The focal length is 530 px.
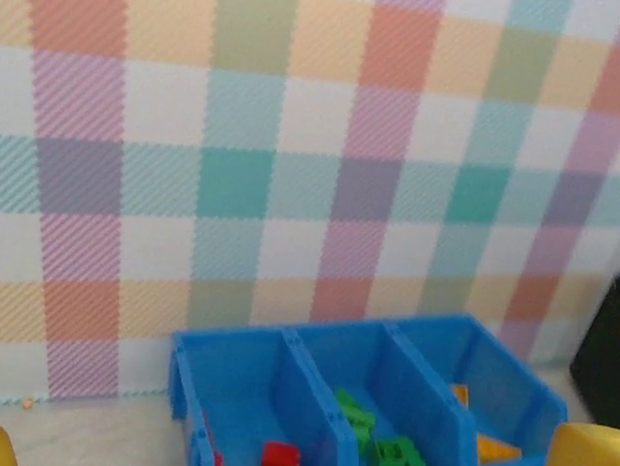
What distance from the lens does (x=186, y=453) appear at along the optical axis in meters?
0.621

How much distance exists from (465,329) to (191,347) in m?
0.416

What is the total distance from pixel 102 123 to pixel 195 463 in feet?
1.197

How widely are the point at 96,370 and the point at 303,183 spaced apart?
0.368m

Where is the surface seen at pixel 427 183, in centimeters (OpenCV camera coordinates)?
(15.6, -6.6, 72.9)

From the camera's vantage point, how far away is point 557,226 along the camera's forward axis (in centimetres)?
84.6

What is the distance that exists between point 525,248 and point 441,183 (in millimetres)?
210

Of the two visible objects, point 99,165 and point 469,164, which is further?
point 469,164

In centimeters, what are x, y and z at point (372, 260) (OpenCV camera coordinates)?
(8.8, 4.0, 75.6)

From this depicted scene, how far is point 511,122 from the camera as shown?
73.1 cm

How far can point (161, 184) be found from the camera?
60.6 cm

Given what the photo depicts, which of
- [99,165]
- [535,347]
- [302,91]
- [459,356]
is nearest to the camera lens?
[99,165]

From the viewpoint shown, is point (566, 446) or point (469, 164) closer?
point (566, 446)

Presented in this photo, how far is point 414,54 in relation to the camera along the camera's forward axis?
2.110 feet

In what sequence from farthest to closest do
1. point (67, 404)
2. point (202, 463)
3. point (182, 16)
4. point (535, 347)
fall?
point (535, 347) > point (67, 404) > point (182, 16) > point (202, 463)

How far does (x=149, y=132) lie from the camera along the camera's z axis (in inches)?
22.69

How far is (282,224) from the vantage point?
0.682 metres

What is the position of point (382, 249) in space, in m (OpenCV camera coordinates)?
(0.100, 0.024, 0.753)

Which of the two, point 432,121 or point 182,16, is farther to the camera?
point 432,121

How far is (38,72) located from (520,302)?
77.4cm

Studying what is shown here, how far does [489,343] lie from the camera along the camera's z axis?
0.780 metres

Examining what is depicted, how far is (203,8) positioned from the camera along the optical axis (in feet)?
1.780

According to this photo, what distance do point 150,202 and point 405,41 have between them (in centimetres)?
35.0
